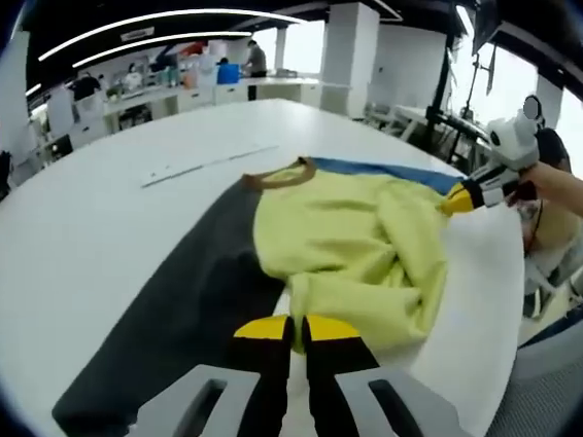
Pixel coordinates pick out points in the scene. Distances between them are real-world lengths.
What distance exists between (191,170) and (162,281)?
0.25 metres

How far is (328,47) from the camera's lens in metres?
3.27

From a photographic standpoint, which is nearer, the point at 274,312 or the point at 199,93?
the point at 274,312

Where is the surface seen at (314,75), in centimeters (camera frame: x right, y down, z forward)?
(49.2, -315.5, 405.3)

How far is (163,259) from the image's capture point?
0.21 meters

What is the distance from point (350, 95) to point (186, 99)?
2.88 m

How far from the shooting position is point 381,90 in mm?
3681

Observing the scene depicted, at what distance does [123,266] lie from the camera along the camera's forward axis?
0.19 meters

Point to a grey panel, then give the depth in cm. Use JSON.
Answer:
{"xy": [179, 321], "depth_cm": 15.4}

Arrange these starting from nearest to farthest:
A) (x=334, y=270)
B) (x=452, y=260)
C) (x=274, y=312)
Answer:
(x=274, y=312) < (x=334, y=270) < (x=452, y=260)

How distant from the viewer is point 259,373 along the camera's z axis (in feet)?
0.20

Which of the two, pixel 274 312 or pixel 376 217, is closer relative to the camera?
pixel 274 312

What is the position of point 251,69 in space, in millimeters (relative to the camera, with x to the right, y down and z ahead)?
(-698, -2592, 3109)

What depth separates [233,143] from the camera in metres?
0.48

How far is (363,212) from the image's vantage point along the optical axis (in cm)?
29.0

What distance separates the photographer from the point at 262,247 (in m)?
0.23

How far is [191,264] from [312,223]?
0.15 m

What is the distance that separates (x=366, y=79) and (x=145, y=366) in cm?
459.4
